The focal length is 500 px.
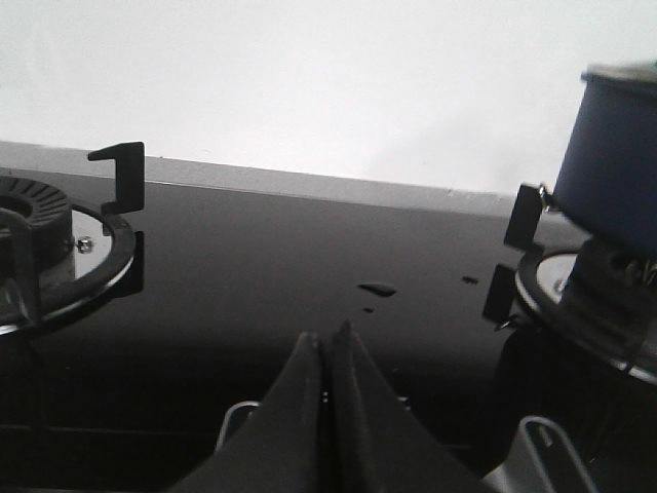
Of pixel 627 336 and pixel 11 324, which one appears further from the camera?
pixel 627 336

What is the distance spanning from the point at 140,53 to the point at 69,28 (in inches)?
2.58

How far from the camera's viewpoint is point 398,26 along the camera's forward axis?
50.8 centimetres

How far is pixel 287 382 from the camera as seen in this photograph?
0.289ft

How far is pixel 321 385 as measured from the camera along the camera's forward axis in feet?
0.29

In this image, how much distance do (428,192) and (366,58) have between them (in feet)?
0.51

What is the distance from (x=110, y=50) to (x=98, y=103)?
0.05 m

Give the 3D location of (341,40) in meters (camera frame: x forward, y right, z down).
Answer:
(0.507, 0.012, -0.185)

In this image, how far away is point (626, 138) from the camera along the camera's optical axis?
268 millimetres

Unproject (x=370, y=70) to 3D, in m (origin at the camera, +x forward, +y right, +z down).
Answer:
(0.520, 0.042, -0.159)

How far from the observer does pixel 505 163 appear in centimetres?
57.3

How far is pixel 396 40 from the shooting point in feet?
1.68

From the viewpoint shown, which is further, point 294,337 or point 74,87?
point 74,87

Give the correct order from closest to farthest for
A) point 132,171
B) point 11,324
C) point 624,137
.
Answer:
point 11,324
point 624,137
point 132,171

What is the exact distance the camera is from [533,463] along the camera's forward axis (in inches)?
6.64

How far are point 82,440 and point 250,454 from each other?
16.2 centimetres

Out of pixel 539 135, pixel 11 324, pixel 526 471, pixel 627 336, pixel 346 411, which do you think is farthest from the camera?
pixel 539 135

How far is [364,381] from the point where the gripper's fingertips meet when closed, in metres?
0.03

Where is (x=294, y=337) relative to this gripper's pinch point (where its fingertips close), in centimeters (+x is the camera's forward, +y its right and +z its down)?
(16.4, -1.9, 2.9)

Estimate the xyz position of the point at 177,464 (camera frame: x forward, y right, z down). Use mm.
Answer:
(192, -57, 90)

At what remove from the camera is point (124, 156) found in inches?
13.25

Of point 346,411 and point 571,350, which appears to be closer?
point 346,411

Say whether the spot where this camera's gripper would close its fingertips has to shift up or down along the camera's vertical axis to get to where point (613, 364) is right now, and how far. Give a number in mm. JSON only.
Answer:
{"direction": "down", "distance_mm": 43}

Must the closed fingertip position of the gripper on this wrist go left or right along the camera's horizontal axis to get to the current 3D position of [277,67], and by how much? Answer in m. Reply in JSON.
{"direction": "left", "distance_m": 0.051}

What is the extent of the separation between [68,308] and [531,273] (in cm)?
29.3

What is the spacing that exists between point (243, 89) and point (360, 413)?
1.559 feet

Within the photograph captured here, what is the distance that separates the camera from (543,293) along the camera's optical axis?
0.33m
